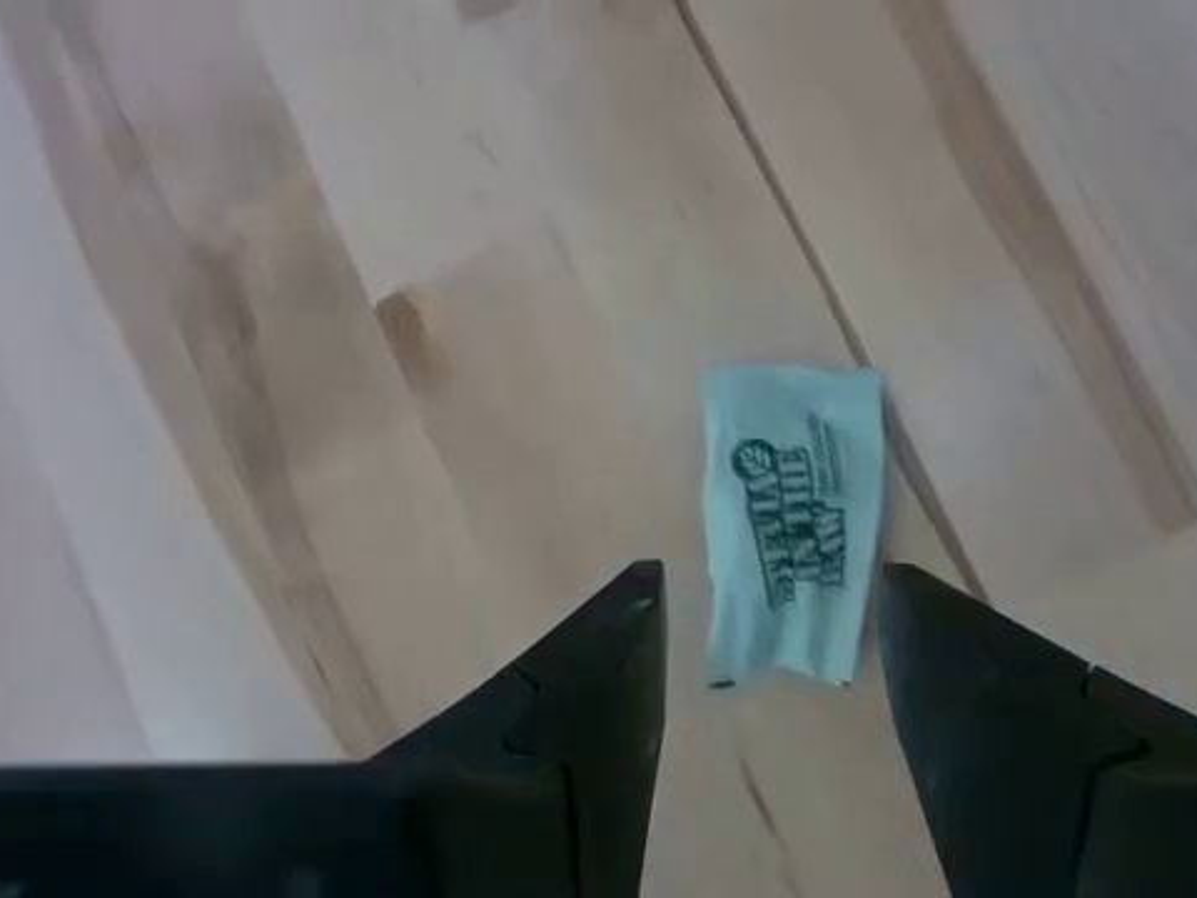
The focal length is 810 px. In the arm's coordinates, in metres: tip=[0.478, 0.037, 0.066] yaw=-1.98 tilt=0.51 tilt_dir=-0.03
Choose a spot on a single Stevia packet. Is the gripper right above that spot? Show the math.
Single Stevia packet: pixel (789, 520)
Spot straight below the gripper: (804, 586)
Gap right in the picture ~ -0.003 m
Gap up in the picture ~ 0.013 m
Picture right, in the arm's axes = (cos(yaw), sin(yaw)) = (cos(-1.98), sin(-1.98)) = (-0.398, -0.917)
Picture up, in the arm's axes = (-sin(yaw), cos(yaw)) = (0.917, -0.398)
Move = gap right * picture right + gap up * picture up = -0.003 * (-0.398, -0.917) + 0.013 * (0.917, -0.398) = (0.013, -0.002) m
Goal = tip + move = (0.478, 0.037) + (0.013, -0.002) = (0.491, 0.035) m
Distance to move = sqrt(0.013**2 + (-0.002)**2) = 0.013 m
Lined up (within 0.02 m)? 0.013 < 0.02, so yes
